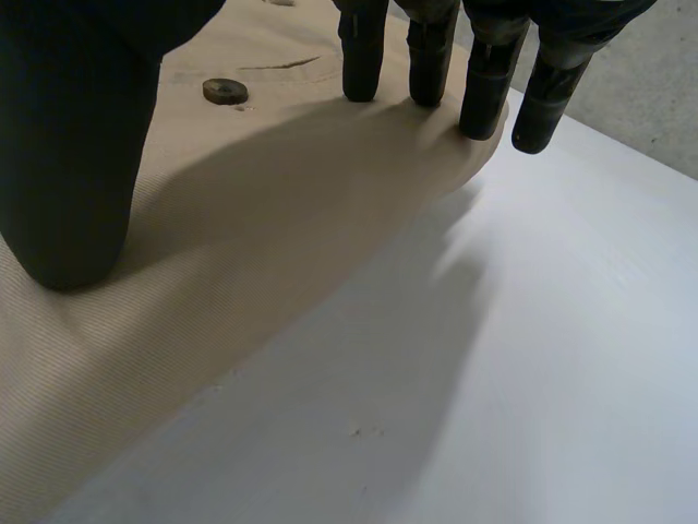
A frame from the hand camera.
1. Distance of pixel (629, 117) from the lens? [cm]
About 51.4 centimetres
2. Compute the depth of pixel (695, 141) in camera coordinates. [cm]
About 49.3 centimetres
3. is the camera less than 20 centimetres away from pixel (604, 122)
No
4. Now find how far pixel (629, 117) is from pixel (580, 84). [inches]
About 2.8 inches
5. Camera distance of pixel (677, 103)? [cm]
About 48.6 centimetres
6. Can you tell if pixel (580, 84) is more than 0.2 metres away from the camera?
Yes
